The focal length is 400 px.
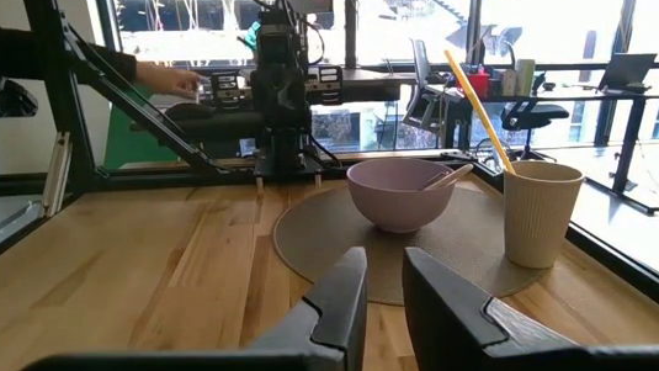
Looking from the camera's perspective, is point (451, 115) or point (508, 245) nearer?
point (508, 245)

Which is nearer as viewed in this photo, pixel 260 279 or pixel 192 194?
pixel 260 279

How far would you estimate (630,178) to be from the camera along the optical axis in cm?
297.0

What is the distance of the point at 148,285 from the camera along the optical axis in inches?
16.94

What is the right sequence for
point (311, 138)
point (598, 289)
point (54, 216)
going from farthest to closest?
point (311, 138) > point (54, 216) > point (598, 289)

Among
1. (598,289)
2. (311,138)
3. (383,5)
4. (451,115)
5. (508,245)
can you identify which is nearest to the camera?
(598,289)

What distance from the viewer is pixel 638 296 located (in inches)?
15.03

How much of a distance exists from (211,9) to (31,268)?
3.089m

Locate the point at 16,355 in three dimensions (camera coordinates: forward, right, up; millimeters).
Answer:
(337, -257, -140)

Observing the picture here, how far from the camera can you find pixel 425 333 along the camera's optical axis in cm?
8.1

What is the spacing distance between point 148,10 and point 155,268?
10.653 feet

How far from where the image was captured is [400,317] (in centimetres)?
36.4

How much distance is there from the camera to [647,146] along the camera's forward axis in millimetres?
3725

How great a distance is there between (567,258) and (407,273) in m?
0.446

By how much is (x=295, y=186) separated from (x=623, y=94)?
2.639 metres

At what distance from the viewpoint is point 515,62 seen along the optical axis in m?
2.397

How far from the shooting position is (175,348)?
336 mm

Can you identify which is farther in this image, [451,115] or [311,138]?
[451,115]

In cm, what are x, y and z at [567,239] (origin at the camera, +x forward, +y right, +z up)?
(49.6, 30.8, -7.0)

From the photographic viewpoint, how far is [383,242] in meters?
0.506

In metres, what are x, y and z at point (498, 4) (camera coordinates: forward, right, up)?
(3.377, 1.456, 1.562)

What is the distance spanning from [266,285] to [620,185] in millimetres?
3251

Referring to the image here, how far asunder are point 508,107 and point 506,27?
897mm
